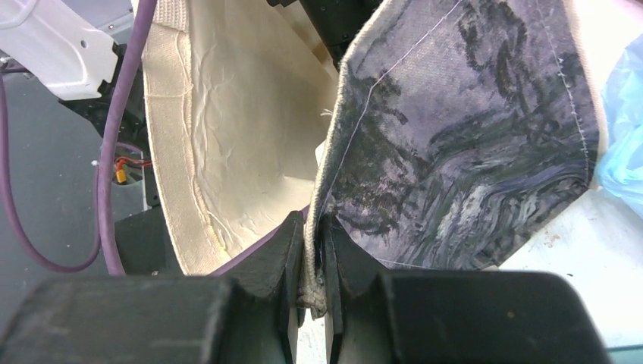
1. Which is closest to the camera between point <192, 335> and point <546, 267>?
Point <192, 335>.
2. What is the depth value of point <240, 32> in centimeters? A rough figure will do.
Approx. 23 cm.
3. What's the as-the-crow-flies distance from point <95, 120> to point <240, 32> in centimeters? A rough figure will do.
Approx. 21 cm.
